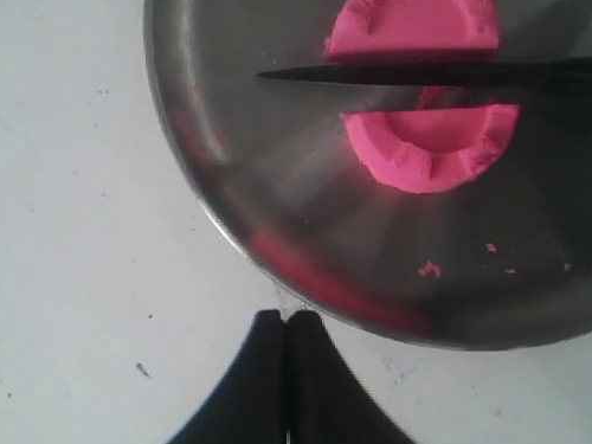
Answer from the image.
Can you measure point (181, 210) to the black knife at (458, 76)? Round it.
roughly 5 inches

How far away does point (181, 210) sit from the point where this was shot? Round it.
roughly 10 inches

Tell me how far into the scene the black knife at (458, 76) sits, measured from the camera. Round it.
roughly 9 inches

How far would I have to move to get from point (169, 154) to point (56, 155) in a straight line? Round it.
roughly 2 inches

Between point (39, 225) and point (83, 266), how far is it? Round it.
roughly 1 inch

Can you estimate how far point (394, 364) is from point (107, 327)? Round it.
roughly 5 inches

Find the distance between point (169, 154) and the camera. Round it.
roughly 10 inches

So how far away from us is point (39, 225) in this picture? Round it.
roughly 10 inches

